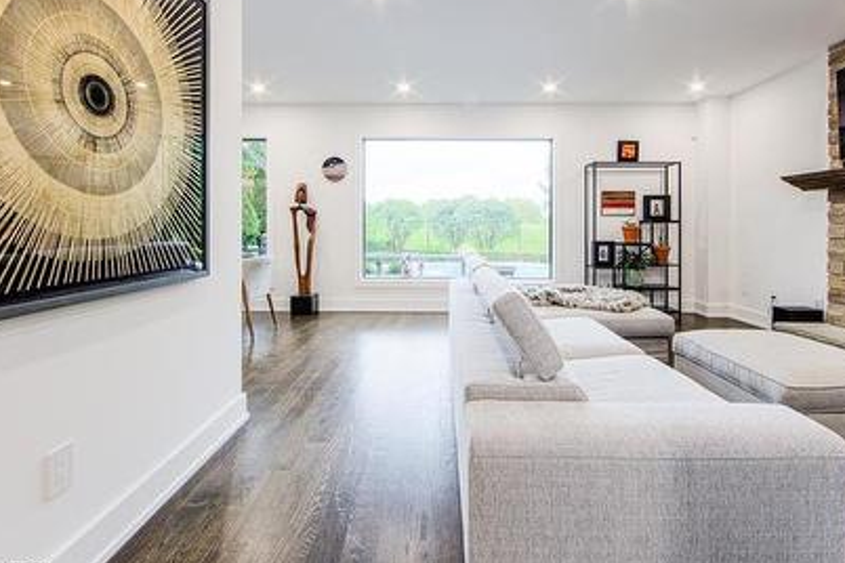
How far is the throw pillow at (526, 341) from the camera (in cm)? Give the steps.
Edges: (505, 291), (550, 380)
Physical size ≈ 29.1 cm
Size in the image = √((550 - 505)² + (380 - 291)²) = 100 px
Focal length ≈ 530 px
Distance = focal length · physical size / size in the image = 530 · 29.1 / 100 = 154.2 cm
